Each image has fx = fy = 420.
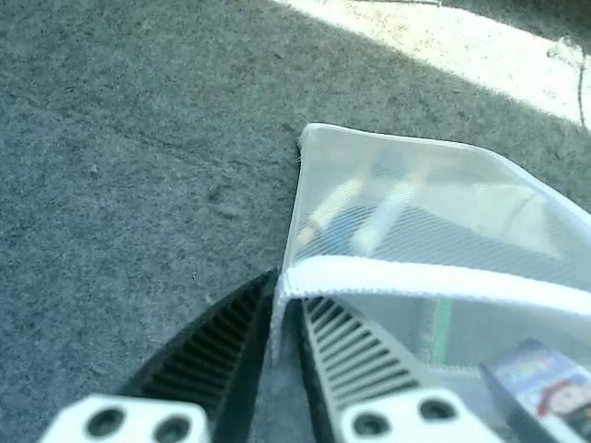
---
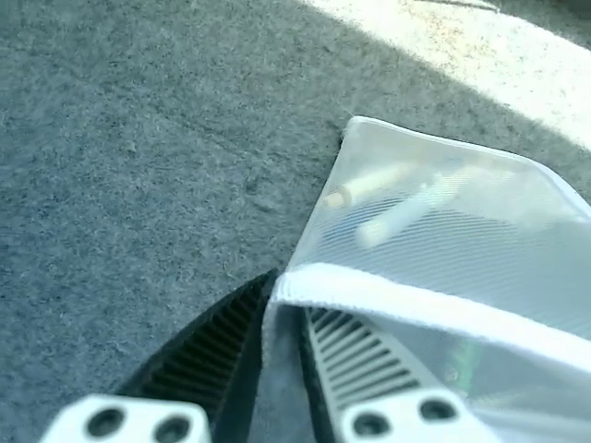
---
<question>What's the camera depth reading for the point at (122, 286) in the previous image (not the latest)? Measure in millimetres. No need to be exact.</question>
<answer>Approx. 270 millimeters</answer>
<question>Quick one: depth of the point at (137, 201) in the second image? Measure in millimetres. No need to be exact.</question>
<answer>Approx. 272 millimeters</answer>
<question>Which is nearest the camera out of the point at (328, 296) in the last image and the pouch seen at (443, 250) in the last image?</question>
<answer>The point at (328, 296) in the last image</answer>
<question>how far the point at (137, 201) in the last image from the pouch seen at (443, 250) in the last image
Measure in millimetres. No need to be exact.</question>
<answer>Approx. 198 millimeters</answer>
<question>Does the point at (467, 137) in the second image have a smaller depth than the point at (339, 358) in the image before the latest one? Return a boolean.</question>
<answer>False</answer>
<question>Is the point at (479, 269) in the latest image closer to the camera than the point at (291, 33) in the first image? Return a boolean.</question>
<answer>True</answer>
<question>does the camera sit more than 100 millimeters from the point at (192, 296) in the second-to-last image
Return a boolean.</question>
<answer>True</answer>
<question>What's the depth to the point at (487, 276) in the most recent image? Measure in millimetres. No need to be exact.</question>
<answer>Approx. 258 millimeters</answer>
